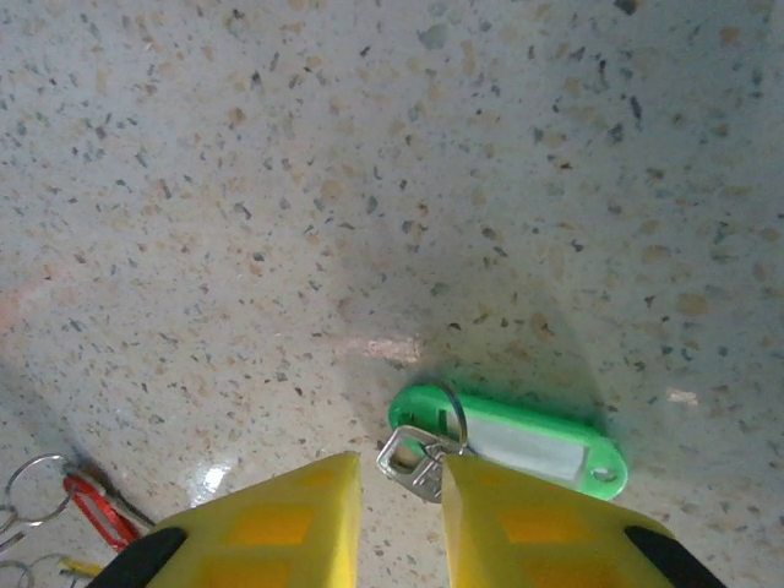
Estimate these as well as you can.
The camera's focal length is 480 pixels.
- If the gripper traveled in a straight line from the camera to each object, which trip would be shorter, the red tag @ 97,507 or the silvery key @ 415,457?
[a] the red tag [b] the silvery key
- [b]
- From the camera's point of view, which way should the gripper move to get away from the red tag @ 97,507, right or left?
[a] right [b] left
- [a]
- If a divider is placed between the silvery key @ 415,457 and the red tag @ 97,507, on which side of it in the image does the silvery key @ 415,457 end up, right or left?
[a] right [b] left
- [a]
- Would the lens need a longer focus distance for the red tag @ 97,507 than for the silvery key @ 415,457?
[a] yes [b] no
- [a]
